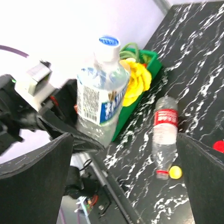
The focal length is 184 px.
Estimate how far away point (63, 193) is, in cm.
12.4
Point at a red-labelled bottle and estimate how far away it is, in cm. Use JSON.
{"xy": [165, 126], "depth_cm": 49.1}
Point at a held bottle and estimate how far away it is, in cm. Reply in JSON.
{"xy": [100, 93], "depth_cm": 23.6}
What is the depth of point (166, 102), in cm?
52.3
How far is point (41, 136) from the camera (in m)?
0.815
